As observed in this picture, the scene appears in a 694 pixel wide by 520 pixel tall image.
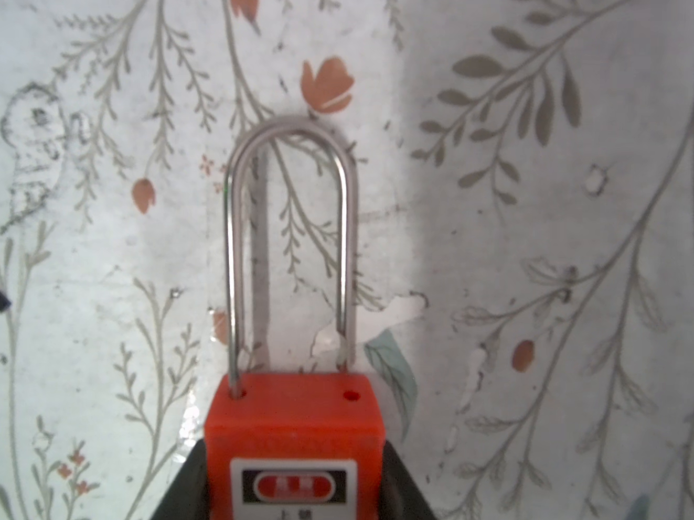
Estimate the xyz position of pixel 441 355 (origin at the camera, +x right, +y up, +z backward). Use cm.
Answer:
(2.4, -2.3, -9.7)

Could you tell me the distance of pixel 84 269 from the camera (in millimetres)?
81

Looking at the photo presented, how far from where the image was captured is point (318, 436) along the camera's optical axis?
0.075 metres

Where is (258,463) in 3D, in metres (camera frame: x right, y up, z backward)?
(-0.019, -0.041, -0.074)

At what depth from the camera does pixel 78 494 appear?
0.300ft

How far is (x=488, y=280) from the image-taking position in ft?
0.312

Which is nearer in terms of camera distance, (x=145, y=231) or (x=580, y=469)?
(x=145, y=231)

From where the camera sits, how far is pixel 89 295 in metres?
0.082

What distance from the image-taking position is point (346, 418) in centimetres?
7.8

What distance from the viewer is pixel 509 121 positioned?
0.088 m

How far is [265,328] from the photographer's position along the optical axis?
90mm

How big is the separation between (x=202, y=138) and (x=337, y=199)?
0.114 feet

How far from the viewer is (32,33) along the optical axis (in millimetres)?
70

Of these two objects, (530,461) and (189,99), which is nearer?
(189,99)

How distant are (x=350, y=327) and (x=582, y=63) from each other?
78 mm

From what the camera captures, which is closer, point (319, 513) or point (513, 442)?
point (319, 513)

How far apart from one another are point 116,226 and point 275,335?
47 millimetres

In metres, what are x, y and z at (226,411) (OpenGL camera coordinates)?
(-0.027, -0.032, -0.076)

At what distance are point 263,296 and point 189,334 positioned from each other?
22 millimetres

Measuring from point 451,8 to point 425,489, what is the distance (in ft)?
0.378

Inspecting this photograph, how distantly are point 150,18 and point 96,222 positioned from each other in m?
0.046
